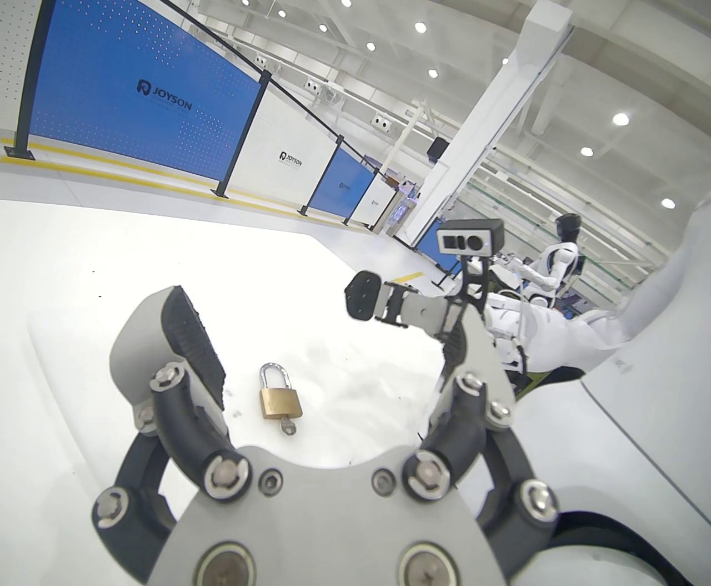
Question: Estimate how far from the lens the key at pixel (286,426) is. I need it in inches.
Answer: Somewhere near 11.5in.

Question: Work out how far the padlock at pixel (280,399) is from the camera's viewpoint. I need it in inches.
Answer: Looks like 12.1in.

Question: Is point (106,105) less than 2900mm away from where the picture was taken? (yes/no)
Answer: yes

